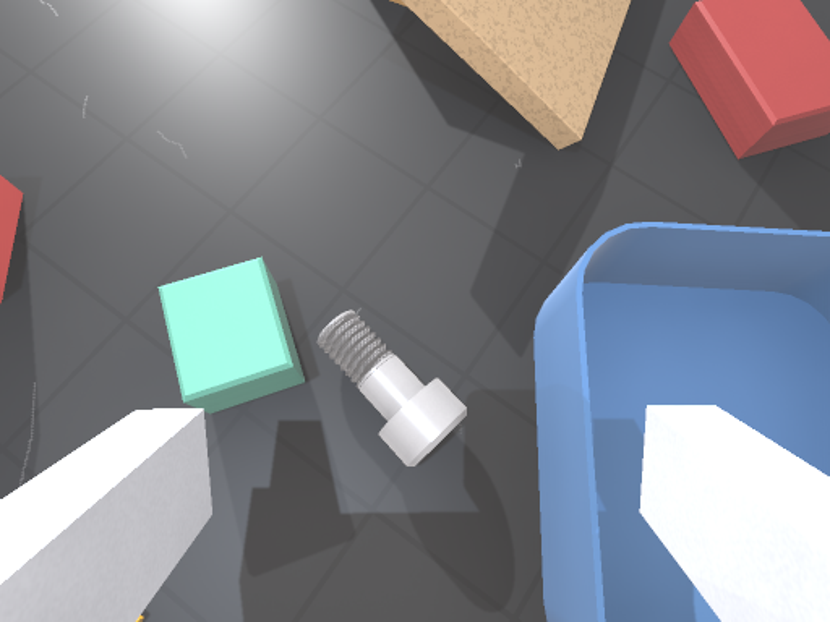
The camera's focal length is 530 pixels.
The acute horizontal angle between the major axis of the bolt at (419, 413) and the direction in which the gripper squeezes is 47°.
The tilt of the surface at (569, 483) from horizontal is 90°.
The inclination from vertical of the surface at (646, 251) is 0°.
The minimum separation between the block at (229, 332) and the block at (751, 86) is 185 mm.
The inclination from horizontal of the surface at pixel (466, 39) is 89°.
